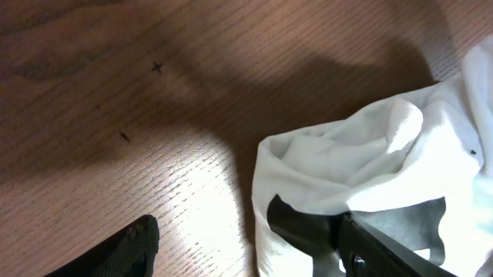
Q: For a student exercise: find the displacement, in the gripper frame, from the fingertips to the white cloth @ x=389, y=158. [cm] Answer in a sentence.
A: Go 6.2 centimetres to the right, 1.6 centimetres up and 2.3 centimetres forward.
